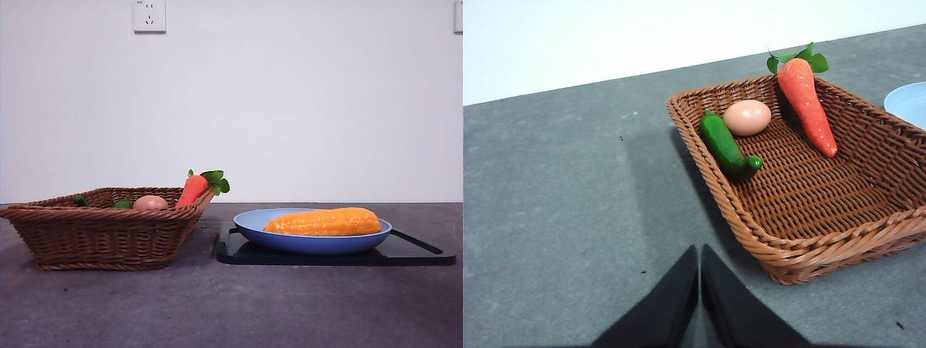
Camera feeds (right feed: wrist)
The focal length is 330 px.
Operator: depth from camera for the pinkish egg near (x=747, y=118)
Robot: 391mm.
Operator: depth from camera for pixel (x=867, y=146)
Robot: 329mm.
Operator: depth from camera for the green cucumber near (x=724, y=145)
Robot: 350mm.
